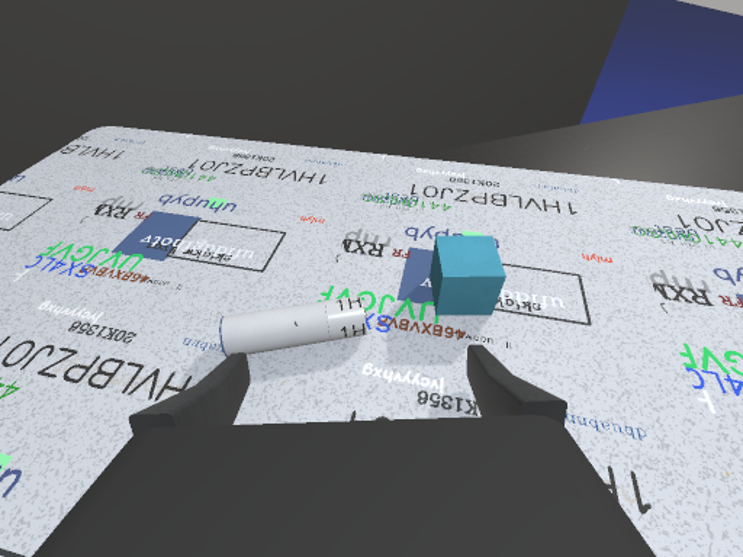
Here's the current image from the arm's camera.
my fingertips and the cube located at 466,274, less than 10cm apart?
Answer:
yep
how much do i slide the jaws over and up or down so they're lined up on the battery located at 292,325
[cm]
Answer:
3.2 left, 1.4 up
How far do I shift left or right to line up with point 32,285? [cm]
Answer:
19.9 left
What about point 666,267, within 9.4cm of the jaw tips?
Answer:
nope
